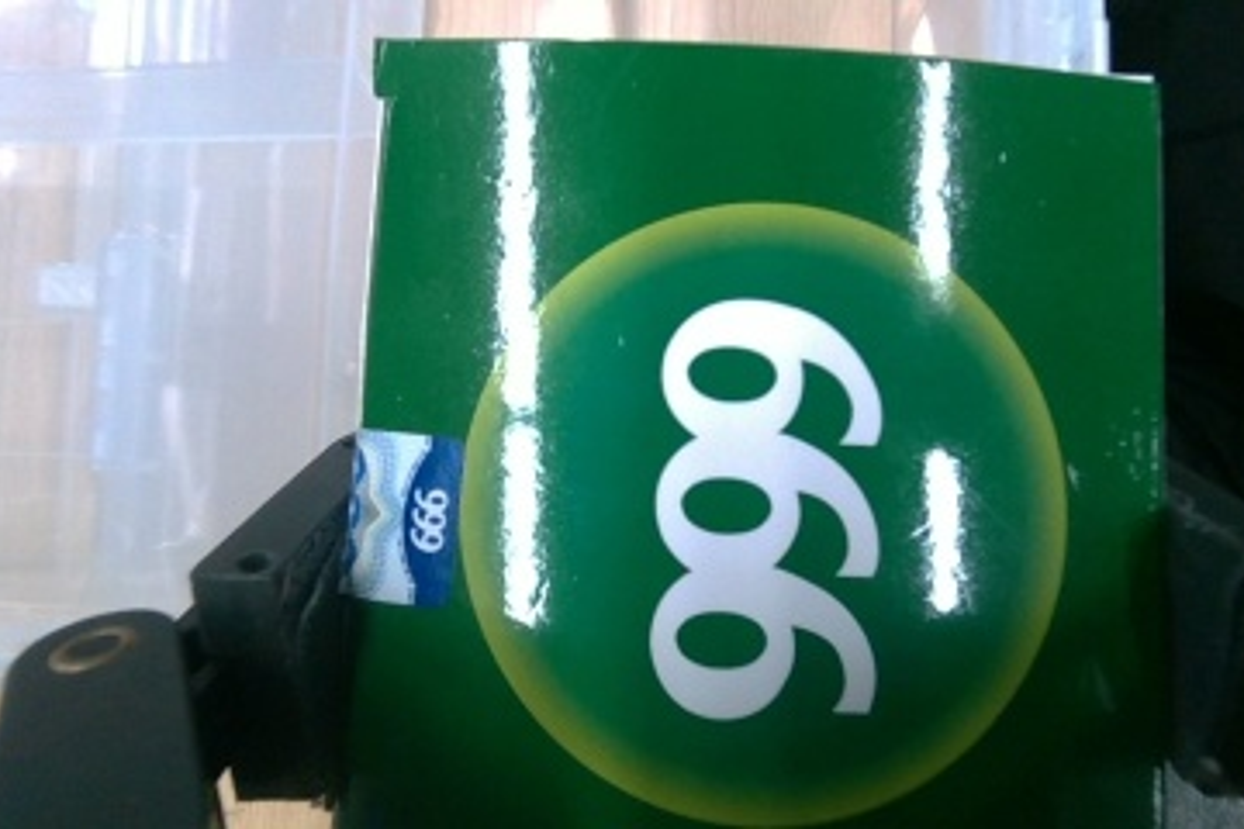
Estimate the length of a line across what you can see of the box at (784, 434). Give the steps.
Physical span ≈ 7.8 cm
Endpoints: (366, 433), (1160, 436)
Span in pixels = √((1160 - 366)² + (436 - 433)²) = 794 px
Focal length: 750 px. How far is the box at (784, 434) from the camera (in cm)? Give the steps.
Depth = focal length · physical span / span in pixels = 750 · 7.8 / 794 = 7.4 cm
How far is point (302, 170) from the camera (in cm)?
27.5
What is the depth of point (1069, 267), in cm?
7.4
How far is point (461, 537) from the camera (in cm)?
7.3
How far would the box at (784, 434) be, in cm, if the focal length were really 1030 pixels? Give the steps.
Depth = focal length · physical span / span in pixels = 1030 · 7.8 / 794 = 10.1 cm
